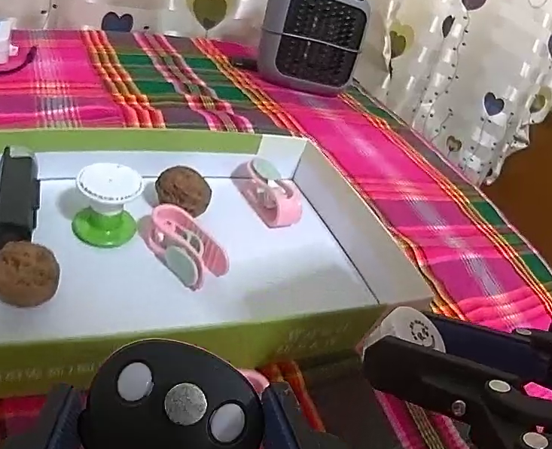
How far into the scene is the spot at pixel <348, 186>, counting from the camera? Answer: 28.6 cm.
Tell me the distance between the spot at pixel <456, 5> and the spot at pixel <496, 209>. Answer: 46.3 cm.
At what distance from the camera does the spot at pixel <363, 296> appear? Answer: 26.4 cm.
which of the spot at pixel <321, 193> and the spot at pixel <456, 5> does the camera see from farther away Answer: The spot at pixel <456, 5>.
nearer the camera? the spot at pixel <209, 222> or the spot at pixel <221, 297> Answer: The spot at pixel <221, 297>.
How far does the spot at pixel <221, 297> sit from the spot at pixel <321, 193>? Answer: 11.7 cm.
